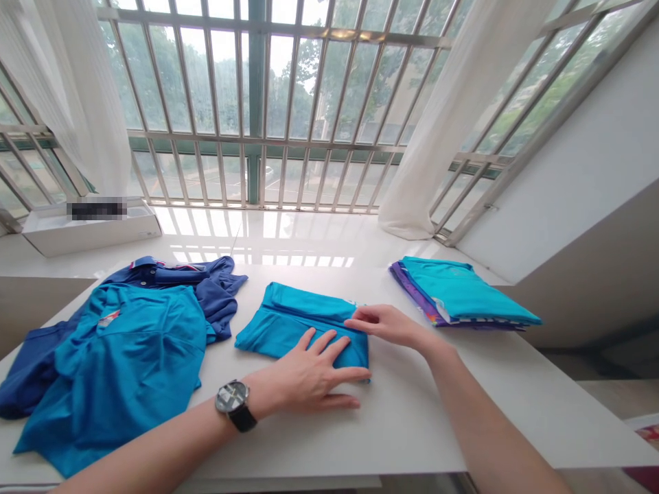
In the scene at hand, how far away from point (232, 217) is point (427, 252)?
3.370ft

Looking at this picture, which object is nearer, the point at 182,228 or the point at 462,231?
the point at 462,231

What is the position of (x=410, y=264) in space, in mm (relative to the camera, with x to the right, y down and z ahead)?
(192, 58, 594)

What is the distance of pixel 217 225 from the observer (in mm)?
1162

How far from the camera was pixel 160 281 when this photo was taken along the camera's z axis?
408 millimetres

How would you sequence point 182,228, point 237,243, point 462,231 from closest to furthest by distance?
point 462,231
point 182,228
point 237,243

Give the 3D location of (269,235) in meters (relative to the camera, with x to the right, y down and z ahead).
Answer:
(-0.384, -0.099, 1.279)

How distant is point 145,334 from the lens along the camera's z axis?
270 millimetres

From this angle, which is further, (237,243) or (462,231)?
(237,243)

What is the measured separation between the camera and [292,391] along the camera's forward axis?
263 millimetres

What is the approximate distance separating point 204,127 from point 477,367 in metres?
1.255

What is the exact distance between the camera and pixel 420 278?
547 mm

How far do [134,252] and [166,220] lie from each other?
1.661ft

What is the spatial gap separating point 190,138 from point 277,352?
1.081 meters

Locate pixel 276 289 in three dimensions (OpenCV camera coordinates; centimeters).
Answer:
(-12.2, 12.6, 46.8)

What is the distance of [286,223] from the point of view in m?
1.230

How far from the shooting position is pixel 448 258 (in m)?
1.037

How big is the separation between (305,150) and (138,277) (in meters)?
0.934

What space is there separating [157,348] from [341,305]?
341 millimetres

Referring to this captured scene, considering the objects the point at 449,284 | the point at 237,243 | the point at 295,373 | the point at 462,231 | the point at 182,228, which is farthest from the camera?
the point at 237,243

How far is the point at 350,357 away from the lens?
0.362m

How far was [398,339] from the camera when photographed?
35.4 cm
